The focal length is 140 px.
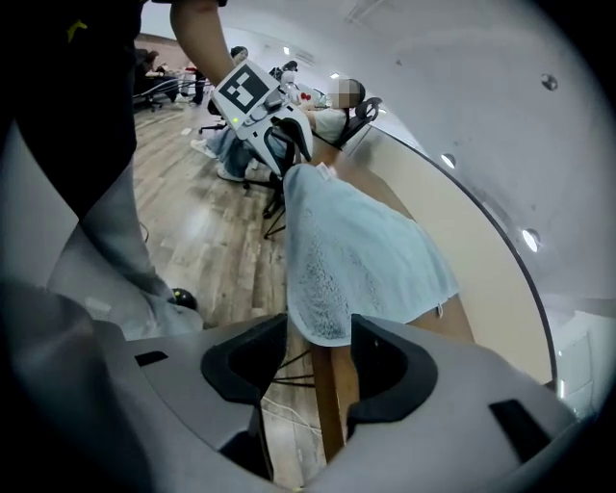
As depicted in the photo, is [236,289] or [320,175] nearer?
[320,175]

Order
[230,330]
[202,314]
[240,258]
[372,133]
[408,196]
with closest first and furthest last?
[230,330], [202,314], [408,196], [240,258], [372,133]

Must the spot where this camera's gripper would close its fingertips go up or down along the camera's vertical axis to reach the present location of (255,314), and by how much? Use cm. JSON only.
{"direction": "down", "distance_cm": 30.8}

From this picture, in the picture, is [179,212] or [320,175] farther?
[179,212]

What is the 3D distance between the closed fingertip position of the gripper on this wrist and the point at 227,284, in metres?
0.752

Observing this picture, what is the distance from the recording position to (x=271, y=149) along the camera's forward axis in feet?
0.738

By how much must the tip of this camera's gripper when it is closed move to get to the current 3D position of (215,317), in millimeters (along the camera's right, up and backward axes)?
(-466, -295, -473)

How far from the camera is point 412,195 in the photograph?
629mm

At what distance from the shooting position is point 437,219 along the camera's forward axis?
508 millimetres

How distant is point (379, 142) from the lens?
0.878 m

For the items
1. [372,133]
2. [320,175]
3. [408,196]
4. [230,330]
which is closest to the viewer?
[230,330]

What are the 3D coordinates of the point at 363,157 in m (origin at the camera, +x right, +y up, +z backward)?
(0.389, 0.684, -1.004)

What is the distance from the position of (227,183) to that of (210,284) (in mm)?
843

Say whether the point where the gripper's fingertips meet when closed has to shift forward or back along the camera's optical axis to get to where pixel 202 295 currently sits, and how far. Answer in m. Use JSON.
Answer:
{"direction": "forward", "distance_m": 0.494}

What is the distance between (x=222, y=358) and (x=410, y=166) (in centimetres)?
96.0

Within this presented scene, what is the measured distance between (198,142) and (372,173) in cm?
183.0

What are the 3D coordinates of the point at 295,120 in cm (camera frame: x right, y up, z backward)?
(-3.1, 21.1, -20.2)

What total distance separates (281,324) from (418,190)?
0.813 metres

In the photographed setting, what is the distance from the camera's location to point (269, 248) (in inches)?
36.88

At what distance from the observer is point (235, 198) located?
100.8cm

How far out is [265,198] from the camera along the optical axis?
45.46 inches

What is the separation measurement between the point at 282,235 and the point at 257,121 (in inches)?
34.77

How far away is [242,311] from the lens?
0.659m

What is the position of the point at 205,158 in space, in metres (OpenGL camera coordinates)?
(-1.041, 0.836, -1.089)

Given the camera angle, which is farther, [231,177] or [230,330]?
[231,177]

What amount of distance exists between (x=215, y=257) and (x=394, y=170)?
1.152m

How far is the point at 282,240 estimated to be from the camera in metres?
1.021
